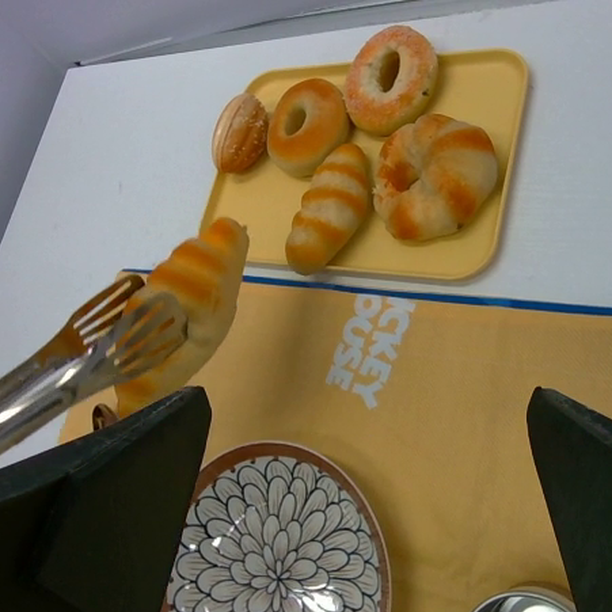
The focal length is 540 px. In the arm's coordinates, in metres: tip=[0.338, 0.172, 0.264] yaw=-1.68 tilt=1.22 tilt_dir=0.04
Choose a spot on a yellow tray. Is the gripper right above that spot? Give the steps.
Yellow tray: at (482, 82)
Spot straight below the gripper: (508, 464)
Offset right in the picture ≈ 0.005 m (as if seen from straight overhead; perspective puts the point's pixel left of the landing spot)
Offset up in the picture ≈ 0.332 m
Picture right, in the arm's axes = (cos(yaw), sin(yaw)) = (cos(-1.68), sin(-1.68)) = (-0.109, -0.994)
Picture up, in the arm's axes = (-sin(yaw), cos(yaw)) = (0.994, -0.109)
Move = offset right · picture right + offset up · picture up = 0.005 · (-0.109, -0.994) + 0.332 · (0.994, -0.109) = (0.329, -0.041) m
Goal = tip + move = (0.338, 0.172) + (0.329, -0.041) = (0.667, 0.131) m
Distance to move = √(0.329² + (-0.041)²) = 0.332 m
Lined up (within 0.02 m)? 0.332 ≥ 0.02, so no
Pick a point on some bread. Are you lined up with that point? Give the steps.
Bread: at (337, 200)
Spot straight below the gripper: (508, 464)
Offset right in the picture ≈ -0.120 m
Offset up in the picture ≈ 0.218 m
Picture right, in the arm's axes = (cos(yaw), sin(yaw)) = (cos(-1.68), sin(-1.68)) = (-0.109, -0.994)
Picture up, in the arm's axes = (-sin(yaw), cos(yaw)) = (0.994, -0.109)
Move = offset right · picture right + offset up · picture up = -0.120 · (-0.109, -0.994) + 0.218 · (0.994, -0.109) = (0.230, 0.096) m
Goal = tip + move = (0.338, 0.172) + (0.230, 0.096) = (0.568, 0.268) m
Distance to move = √(0.230² + 0.096²) = 0.249 m
Lined up (within 0.02 m)? 0.249 ≥ 0.02, so no
